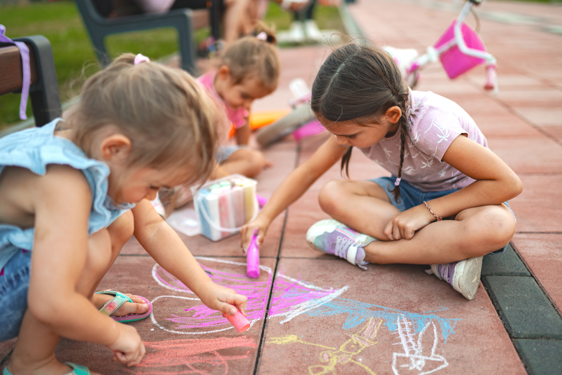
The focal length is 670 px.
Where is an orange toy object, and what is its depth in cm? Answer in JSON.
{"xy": [266, 117], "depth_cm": 294.7}
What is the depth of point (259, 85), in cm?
226.7
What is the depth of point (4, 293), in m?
1.31
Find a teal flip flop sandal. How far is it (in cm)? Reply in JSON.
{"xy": [118, 304], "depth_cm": 152.9}
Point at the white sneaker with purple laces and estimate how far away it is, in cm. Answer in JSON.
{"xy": [339, 241], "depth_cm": 173.4}
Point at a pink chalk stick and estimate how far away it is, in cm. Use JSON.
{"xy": [253, 257], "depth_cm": 172.8}
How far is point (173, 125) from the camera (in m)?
1.27
